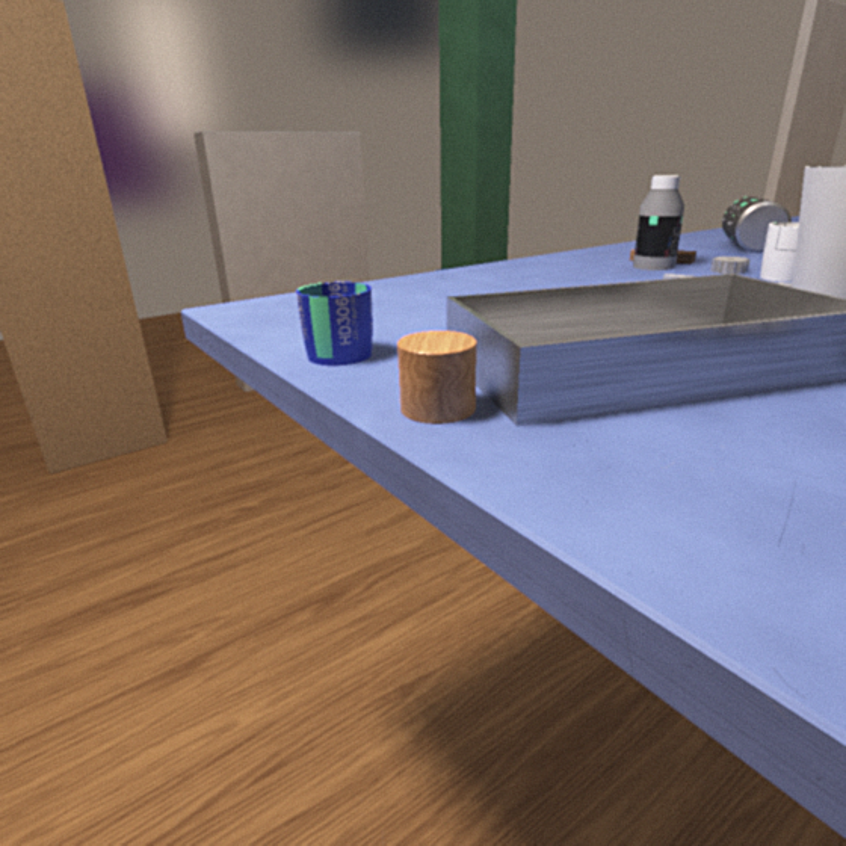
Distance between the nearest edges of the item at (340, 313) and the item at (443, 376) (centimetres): 7.4
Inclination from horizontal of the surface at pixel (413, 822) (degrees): 0
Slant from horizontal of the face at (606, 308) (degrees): 90
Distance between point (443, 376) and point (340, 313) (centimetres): 11.4
